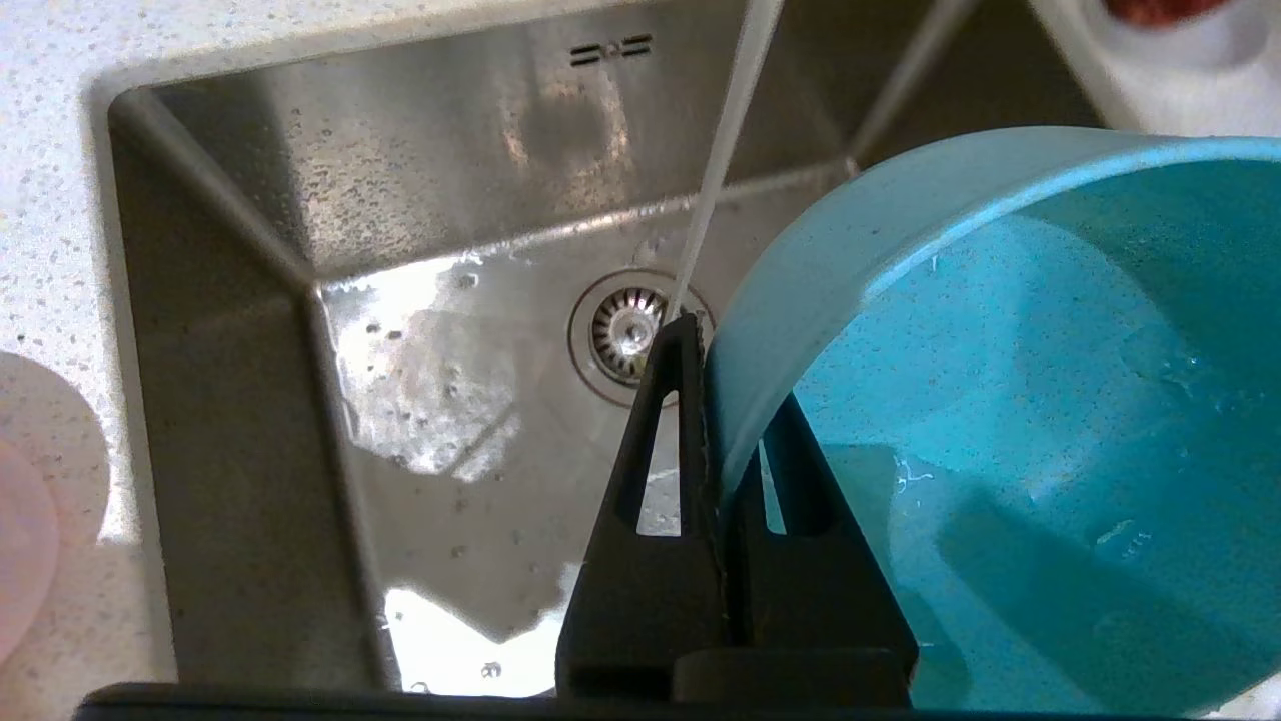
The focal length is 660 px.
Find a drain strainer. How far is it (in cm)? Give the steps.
Position in the image: (620, 308)
Edge pixels: (591, 387), (634, 270)
Apparent span = √((634 − 591)² + (387 − 270)²) = 125 px
Real span ≈ 10.0 cm
Distance = focal length × real span / apparent span = 660 × 10.0 / 125 = 52.8 cm
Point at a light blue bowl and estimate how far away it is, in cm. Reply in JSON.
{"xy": [1007, 311], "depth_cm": 14.9}
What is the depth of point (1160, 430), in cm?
14.6
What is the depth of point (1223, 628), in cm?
13.5
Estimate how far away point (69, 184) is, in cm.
27.6
